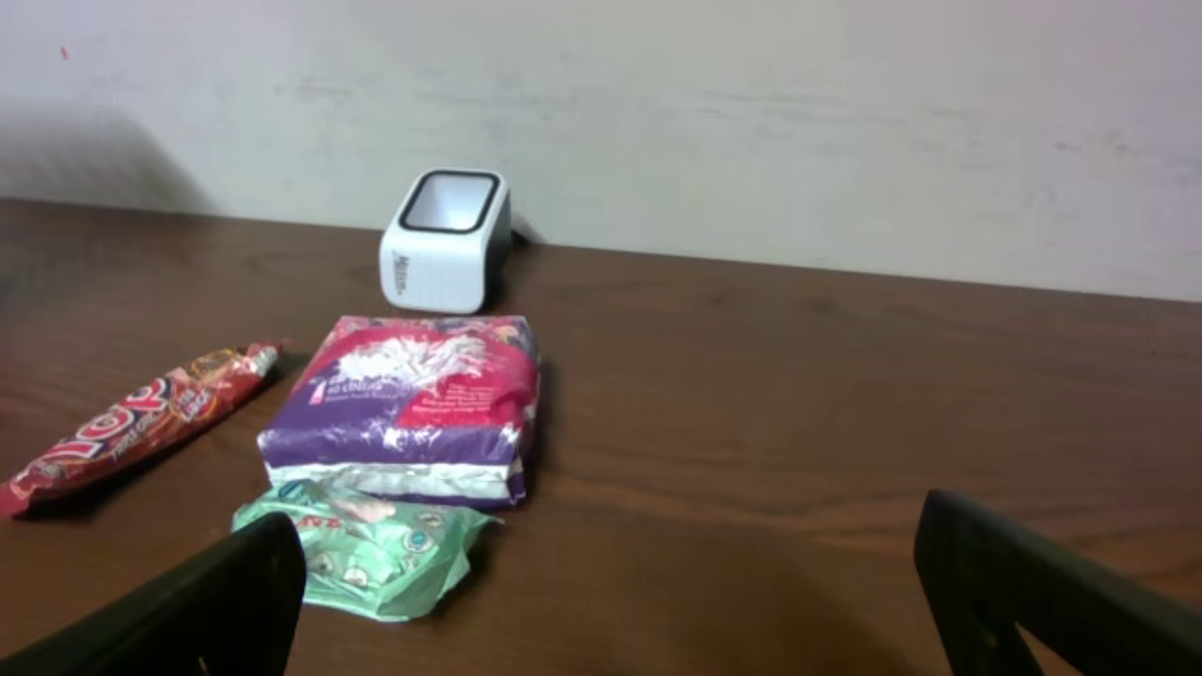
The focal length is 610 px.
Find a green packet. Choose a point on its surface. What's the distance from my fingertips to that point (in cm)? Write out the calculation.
Where the fingertips would meet: pixel (594, 559), depth ≈ 9.5 cm
Green packet: pixel (385, 547), depth ≈ 25.4 cm
Ahead = object depth - fingertip depth = 25.4 - 9.5 = 15.9 cm
Right of the fingertips ≈ -8.7 cm
Down from the fingertips ≈ 5.4 cm
Total distance = √(ahead² + right² + down²) = √(15.9² + (-8.7)² + 5.4²) = 18.9 cm
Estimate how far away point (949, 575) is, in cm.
8.8
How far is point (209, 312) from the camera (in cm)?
50.2
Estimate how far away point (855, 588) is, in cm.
28.6
